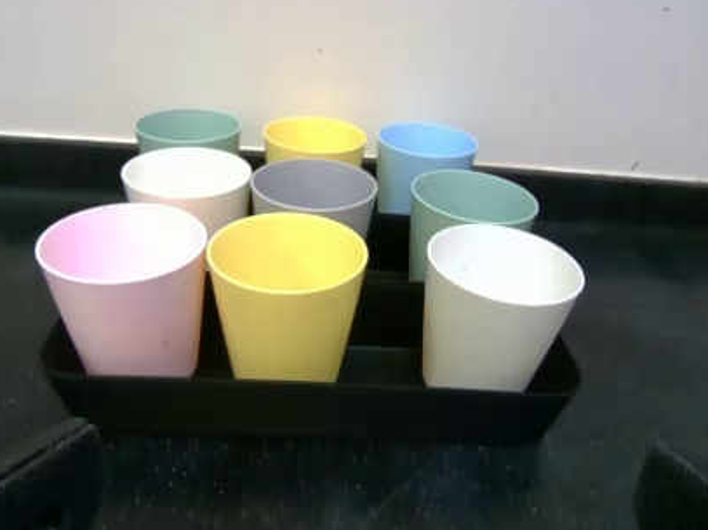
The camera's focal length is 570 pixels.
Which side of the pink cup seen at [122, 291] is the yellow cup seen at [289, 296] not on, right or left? Left
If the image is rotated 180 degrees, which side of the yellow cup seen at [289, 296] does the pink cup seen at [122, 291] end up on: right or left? Right
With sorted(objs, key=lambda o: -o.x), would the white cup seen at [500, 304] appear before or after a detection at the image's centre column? Before
